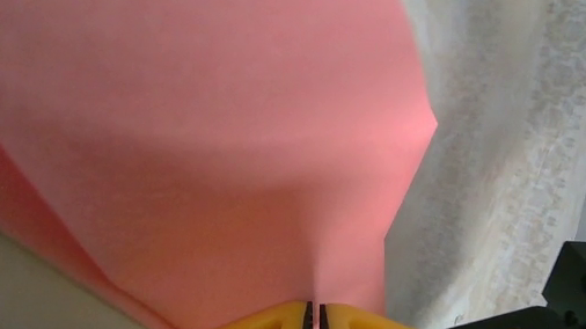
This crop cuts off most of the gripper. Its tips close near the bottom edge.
Which way should you move, and how far in each direction, so you point directly at the pink sheet located at (189, 112)? Answer in millimetres. Answer: left by 18 millimetres, up by 49 millimetres
Give me the depth of the pink sheet located at (189, 112). Answer in millimetres. Answer: 65 millimetres
